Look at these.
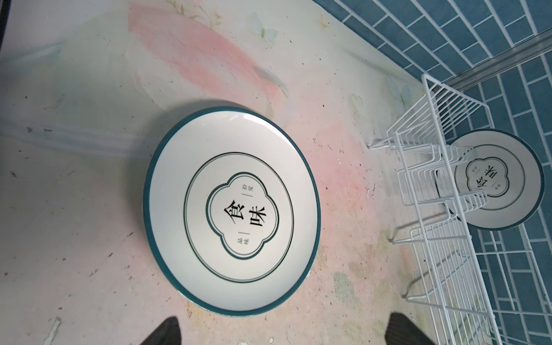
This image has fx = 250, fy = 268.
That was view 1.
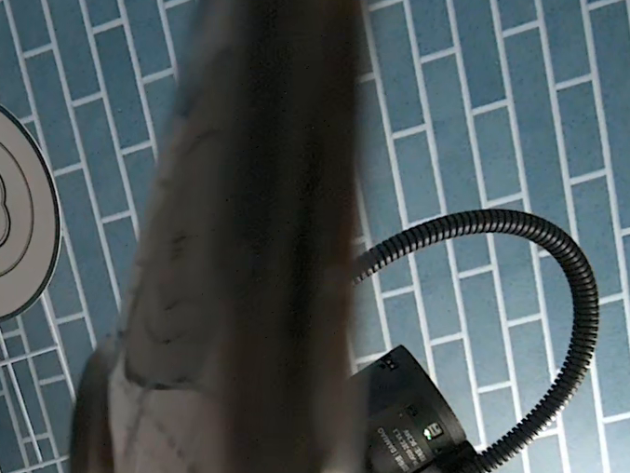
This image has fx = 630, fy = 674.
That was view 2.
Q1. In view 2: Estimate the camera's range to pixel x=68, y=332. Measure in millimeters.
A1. 678 mm or so.

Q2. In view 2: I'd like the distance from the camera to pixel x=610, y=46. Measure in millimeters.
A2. Somewhere near 801 mm.

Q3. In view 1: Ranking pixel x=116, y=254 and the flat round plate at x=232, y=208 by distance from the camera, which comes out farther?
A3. The flat round plate at x=232, y=208 sits farther back.

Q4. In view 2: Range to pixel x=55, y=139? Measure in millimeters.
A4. Pixel x=55, y=139 sits about 682 mm away.

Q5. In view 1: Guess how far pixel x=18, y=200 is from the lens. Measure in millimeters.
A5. 159 mm or so.

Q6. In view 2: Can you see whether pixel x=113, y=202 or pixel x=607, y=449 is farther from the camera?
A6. Looks like pixel x=607, y=449.

